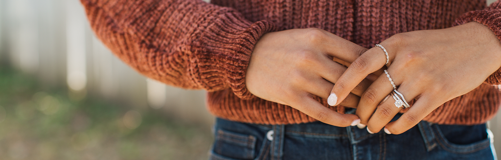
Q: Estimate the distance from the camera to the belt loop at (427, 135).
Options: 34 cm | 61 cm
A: 34 cm
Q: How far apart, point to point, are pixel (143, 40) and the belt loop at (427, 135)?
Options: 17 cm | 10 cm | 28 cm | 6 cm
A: 28 cm
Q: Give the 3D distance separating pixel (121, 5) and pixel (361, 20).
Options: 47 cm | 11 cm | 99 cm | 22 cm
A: 22 cm
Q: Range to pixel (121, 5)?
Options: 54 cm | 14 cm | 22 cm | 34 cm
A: 34 cm
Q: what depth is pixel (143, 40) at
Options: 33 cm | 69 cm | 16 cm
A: 33 cm
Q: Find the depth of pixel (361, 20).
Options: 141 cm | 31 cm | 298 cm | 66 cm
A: 31 cm
